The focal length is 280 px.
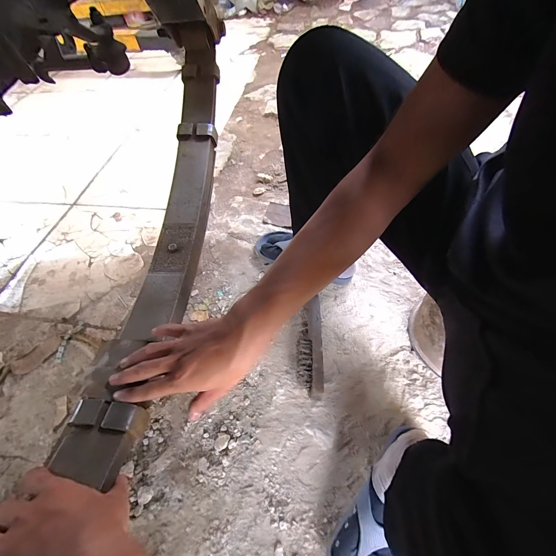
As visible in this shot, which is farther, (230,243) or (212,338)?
(230,243)

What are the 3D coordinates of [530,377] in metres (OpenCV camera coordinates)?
(0.181, 0.071, 0.199)

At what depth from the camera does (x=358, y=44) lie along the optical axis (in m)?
0.325

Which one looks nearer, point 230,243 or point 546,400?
point 546,400

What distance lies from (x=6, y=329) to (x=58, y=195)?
512 millimetres

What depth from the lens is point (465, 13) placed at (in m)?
0.221

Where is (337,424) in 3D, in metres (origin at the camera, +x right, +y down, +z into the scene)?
(0.111, 0.274, 0.519)

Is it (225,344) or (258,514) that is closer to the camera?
(225,344)

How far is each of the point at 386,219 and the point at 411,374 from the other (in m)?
0.399

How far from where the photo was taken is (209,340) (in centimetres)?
29.3

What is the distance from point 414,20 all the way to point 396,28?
109 millimetres

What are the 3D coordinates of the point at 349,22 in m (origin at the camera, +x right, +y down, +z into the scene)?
(0.409, -1.455, 1.576)

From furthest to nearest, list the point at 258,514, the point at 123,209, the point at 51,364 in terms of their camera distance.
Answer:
the point at 123,209 → the point at 51,364 → the point at 258,514

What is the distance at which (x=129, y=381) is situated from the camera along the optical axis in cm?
31.2

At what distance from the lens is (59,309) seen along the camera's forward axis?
70.1cm

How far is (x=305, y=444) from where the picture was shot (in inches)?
19.99

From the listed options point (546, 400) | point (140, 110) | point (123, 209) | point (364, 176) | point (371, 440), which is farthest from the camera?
point (140, 110)

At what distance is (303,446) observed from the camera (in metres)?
0.507

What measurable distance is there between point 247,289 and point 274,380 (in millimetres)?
228

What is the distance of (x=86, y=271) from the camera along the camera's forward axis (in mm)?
765

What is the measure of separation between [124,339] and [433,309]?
0.517 metres

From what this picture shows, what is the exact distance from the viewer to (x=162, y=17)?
0.479 metres

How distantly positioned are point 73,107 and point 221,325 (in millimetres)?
1432
